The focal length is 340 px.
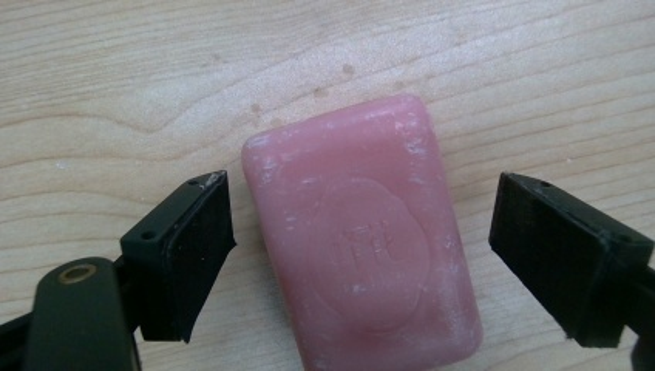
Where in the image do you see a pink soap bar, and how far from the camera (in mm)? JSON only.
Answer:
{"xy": [363, 238], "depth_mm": 87}

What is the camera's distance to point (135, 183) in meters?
0.12

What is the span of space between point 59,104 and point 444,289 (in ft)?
0.45

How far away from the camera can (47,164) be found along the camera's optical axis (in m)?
0.12

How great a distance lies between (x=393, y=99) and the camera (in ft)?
0.29

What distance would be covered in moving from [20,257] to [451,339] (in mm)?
148

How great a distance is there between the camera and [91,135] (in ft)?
0.38

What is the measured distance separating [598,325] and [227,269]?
0.10 meters

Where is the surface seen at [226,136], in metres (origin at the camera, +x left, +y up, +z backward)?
(0.035, 0.017, -0.115)

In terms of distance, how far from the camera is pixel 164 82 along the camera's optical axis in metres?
0.11

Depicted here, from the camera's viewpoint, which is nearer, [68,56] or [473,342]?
[473,342]

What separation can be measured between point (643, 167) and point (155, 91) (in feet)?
0.56

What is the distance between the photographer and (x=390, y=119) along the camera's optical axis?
0.09m

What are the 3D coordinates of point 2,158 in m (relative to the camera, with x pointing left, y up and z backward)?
(0.114, 0.010, -0.117)

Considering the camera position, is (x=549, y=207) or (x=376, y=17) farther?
(x=376, y=17)

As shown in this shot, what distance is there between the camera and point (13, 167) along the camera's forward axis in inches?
4.60

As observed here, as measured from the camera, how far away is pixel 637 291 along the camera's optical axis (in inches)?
2.36

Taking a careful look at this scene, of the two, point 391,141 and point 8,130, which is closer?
point 391,141
